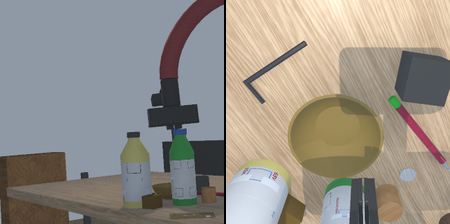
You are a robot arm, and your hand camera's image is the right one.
[request] how far till the fingertips are even with the cube near x=424, y=78
Measure in m. Tell me briefly.
[reply] 0.092 metres or so.
[request] How far ahead along the tool axis is the cylinder near x=388, y=203 from the TCP in m? Tell me briefly.
[reply] The cylinder near x=388, y=203: 0.104 metres.
[request] how far till the fingertips are even with the block near x=292, y=211
Measure in m. Answer in a sentence.
[reply] The block near x=292, y=211 is 0.112 metres ahead.
